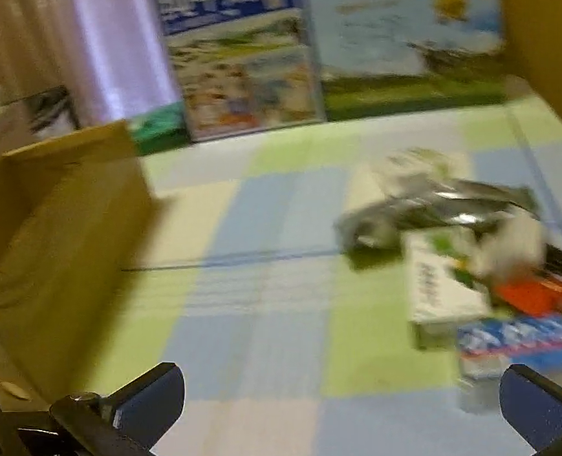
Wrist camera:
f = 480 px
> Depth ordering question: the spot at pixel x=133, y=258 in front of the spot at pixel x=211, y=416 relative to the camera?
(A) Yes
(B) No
(B)
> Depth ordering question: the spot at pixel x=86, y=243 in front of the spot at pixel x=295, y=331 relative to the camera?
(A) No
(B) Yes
(A)
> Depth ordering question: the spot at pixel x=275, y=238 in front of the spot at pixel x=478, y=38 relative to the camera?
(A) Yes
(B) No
(A)
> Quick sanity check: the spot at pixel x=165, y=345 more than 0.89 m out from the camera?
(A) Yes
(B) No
(B)
